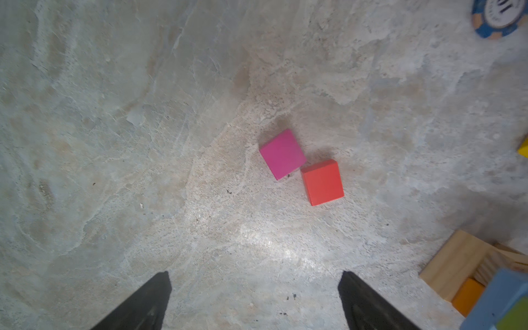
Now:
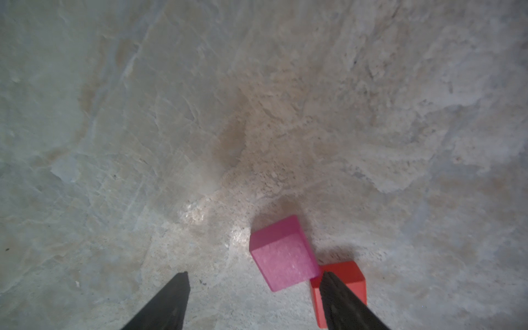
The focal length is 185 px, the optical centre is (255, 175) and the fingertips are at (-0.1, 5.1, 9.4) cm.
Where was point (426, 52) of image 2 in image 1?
[350, 10]
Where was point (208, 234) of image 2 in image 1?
[230, 152]
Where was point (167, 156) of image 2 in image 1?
[201, 98]
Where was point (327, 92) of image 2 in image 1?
[296, 42]
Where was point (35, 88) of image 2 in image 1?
[119, 64]
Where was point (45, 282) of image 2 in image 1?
[118, 207]
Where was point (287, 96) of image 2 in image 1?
[272, 48]
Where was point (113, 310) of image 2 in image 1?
[166, 225]
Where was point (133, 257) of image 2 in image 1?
[180, 178]
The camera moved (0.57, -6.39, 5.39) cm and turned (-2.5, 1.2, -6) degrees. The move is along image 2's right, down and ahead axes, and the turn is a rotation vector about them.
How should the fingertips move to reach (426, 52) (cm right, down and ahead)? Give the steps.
Match in image 1: (350, 10)
Lens distortion: small
With the camera's turn undone = (350, 10) rotated by (2.5, -1.2, 6) degrees = (366, 8)
Shift in x = 366 - 426 = -60 px
Pixels from centre = 366 - 255 = 111 px
Depth = (focal length * move right - pixels from centre * move ahead) / shift = (185 * 0.57 - 111 * 5.39) / (-60) = (105.45 - 598.29) / (-60) = -492.84 / (-60) = 8.2 cm
Right of the camera: about 7.6 cm
Down from the camera: about -5.2 cm
Offset = (right, down, depth) - fingertips = (7.6, -5.2, 8.2) - (-0.1, 5.1, 9.4) = (7.7, -10.3, -1.2) cm
Between the fingers? no
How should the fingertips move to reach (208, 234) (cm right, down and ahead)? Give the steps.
Match in image 1: (230, 152)
Lens distortion: small
With the camera's turn undone = (230, 152) rotated by (2.5, -1.2, 6) degrees = (229, 141)
Shift in y = 141 - 234 = -93 px
Pixels from centre = 141 - 175 = -34 px
Depth = (focal length * move down - pixels from centre * move ahead) / shift = (185 * (-6.39) - (-34) * 5.39) / (-93) = (-1182.15 - (-183.26)) / (-93) = -998.89 / (-93) = 10.7 cm
Right of the camera: about -2.7 cm
Down from the camera: about 3.2 cm
Offset = (right, down, depth) - fingertips = (-2.7, 3.2, 10.7) - (-0.1, 5.1, 9.4) = (-2.6, -1.9, 1.3) cm
Between the fingers? no
